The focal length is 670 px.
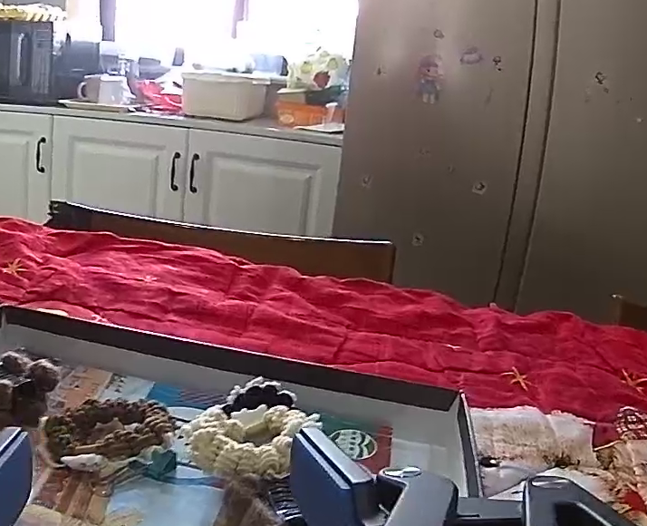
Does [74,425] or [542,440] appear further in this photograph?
[542,440]

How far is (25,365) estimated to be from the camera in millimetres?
369

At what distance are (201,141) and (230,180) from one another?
139 millimetres

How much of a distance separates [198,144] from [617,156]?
1.14 metres

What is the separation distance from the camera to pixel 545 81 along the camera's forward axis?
1379mm

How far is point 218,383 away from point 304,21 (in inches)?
78.38

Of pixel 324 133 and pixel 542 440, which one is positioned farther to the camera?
pixel 324 133

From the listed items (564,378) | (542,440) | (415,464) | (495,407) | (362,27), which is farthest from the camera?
(362,27)

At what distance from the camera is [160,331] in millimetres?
530

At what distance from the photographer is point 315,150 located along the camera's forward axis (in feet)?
6.07

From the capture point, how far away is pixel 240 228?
6.321 feet

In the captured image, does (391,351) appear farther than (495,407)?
Yes

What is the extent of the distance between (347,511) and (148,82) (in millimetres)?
2143

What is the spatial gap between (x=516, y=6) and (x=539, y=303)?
2.117 ft

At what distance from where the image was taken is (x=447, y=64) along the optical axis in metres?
1.40

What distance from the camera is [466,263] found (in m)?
1.50

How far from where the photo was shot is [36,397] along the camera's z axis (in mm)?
357

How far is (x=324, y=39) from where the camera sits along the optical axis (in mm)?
2135

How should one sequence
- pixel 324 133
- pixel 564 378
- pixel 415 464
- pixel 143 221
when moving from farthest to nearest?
1. pixel 324 133
2. pixel 143 221
3. pixel 564 378
4. pixel 415 464

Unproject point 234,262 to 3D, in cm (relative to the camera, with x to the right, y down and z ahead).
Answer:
(-9.2, -0.1, 69.4)

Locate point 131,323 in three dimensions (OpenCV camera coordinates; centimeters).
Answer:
(-15.5, 4.9, 53.4)

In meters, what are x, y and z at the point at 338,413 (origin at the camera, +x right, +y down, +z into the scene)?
(0.011, 0.095, 0.422)

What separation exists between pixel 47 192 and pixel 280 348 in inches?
67.12
